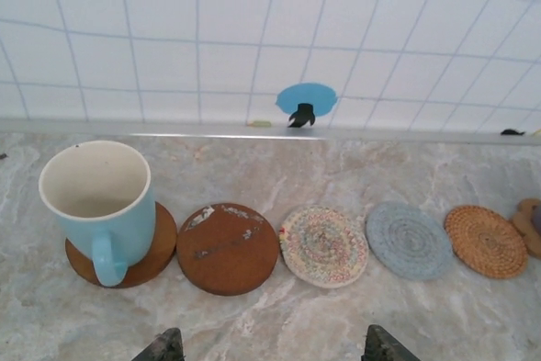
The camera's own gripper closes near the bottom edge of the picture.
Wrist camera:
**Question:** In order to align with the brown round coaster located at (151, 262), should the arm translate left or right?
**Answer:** left

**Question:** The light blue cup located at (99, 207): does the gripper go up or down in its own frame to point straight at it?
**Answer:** down

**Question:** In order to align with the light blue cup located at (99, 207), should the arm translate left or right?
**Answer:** left

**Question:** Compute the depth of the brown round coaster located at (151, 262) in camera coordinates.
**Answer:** around 363 millimeters

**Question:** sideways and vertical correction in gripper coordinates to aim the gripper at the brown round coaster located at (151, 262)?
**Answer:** left by 120 millimeters, down by 130 millimeters

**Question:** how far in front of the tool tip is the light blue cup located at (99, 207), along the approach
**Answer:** around 241 millimeters

